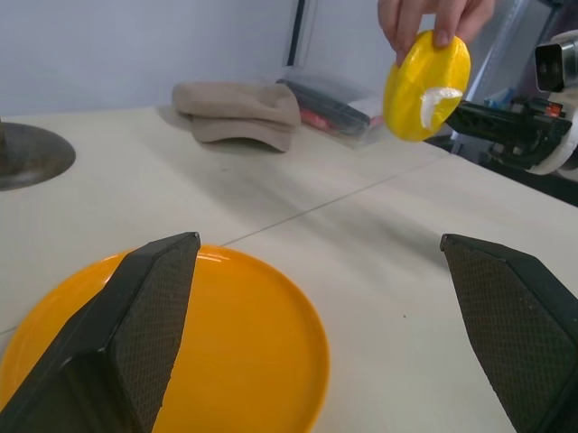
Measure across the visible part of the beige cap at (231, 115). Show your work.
Real span ~ 19.3 cm
Edges: (184, 114), (300, 118)
Span in the image = sqrt((300 - 184)**2 + (118 - 114)**2) = 116 px
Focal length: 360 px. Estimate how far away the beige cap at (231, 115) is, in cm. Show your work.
Depth = focal length * real span / span in the image = 360 * 19.3 / 116 = 59.9 cm
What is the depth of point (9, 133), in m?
0.431
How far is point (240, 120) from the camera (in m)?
0.557
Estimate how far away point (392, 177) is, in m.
0.589
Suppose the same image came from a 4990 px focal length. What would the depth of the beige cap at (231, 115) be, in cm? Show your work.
Depth = focal length * real span / span in the image = 4990 * 19.3 / 116 = 830.2 cm
